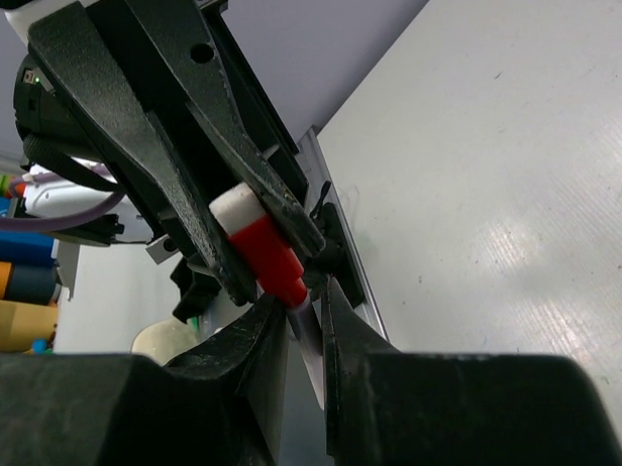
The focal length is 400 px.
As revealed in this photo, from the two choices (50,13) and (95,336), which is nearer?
(50,13)

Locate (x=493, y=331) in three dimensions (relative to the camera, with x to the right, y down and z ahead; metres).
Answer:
(0.204, 0.110, 0.437)

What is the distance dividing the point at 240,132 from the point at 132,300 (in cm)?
211.5

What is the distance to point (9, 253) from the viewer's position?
2.145 metres

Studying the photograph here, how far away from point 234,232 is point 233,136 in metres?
0.030

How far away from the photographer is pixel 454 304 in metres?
0.483

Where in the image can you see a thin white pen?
(315, 336)

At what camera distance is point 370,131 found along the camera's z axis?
678 millimetres

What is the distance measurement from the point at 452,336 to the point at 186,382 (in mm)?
486

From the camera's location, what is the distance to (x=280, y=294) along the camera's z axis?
0.115 metres

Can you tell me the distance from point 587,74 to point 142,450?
0.527 m

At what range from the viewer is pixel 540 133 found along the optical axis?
0.441m

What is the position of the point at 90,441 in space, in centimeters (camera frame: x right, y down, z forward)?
(-1.7, 1.6, 3.0)

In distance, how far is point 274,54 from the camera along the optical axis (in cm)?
68.2

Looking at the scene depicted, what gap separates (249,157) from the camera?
4.17 inches

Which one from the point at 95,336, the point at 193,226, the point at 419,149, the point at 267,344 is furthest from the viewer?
the point at 95,336

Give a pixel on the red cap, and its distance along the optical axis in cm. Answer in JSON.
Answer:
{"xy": [264, 251], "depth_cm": 10.2}

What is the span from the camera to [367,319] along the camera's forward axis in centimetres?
58.9
